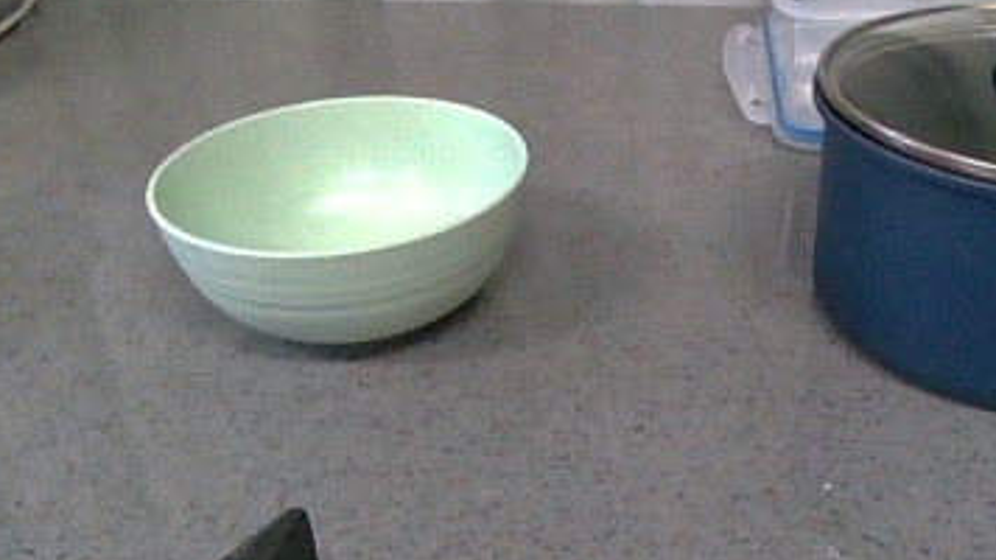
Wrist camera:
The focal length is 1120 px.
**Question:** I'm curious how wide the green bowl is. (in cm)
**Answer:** 12.2

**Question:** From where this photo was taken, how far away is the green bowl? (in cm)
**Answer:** 46.2

